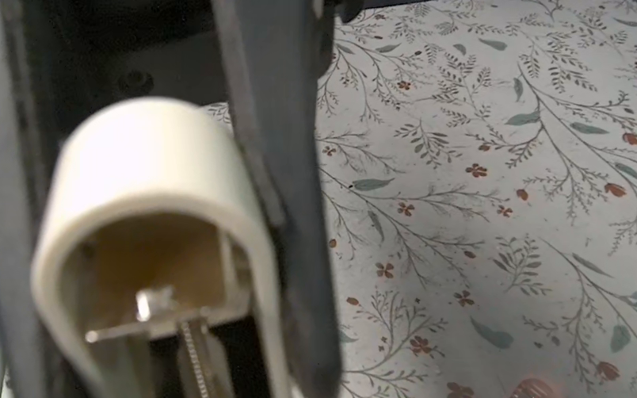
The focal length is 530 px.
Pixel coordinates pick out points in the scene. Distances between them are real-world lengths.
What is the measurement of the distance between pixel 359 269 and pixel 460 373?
0.302ft

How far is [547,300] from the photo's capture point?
15.23 inches

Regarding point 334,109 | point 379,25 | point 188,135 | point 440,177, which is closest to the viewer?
point 188,135

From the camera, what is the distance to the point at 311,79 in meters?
0.06

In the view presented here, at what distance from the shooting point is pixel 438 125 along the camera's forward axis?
0.51m

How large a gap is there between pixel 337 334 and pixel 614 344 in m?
0.37

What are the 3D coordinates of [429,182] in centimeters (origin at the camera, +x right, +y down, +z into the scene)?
(8.9, -1.3, 46.1)

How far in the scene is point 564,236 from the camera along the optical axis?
42.8 centimetres

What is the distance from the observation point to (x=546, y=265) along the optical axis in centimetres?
40.7

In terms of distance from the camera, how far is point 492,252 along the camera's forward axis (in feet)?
1.35

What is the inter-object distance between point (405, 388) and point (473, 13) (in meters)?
0.48

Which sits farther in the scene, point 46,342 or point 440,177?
point 440,177

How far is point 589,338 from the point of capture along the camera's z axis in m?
0.37

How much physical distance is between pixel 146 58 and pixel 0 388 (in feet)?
0.97

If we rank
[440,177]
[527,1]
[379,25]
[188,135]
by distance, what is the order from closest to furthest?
1. [188,135]
2. [440,177]
3. [379,25]
4. [527,1]

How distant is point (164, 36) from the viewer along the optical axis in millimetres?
104

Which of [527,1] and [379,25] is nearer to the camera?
[379,25]

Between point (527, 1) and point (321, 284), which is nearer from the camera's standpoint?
point (321, 284)

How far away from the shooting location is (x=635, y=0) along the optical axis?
74.1 cm

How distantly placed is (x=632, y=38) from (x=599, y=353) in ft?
1.36

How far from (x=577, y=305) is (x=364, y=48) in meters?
0.34

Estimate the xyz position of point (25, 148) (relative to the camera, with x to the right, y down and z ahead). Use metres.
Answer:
(-0.031, -0.005, 0.053)

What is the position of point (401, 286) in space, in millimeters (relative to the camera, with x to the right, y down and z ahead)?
(54, 57, 386)
